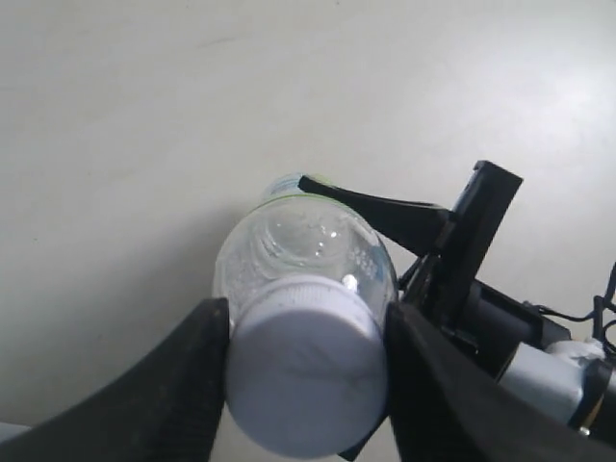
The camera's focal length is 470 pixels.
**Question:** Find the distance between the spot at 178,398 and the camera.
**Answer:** ~76 mm

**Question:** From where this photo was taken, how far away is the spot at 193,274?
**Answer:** ~319 mm

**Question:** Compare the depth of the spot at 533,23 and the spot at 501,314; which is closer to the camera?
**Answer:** the spot at 501,314

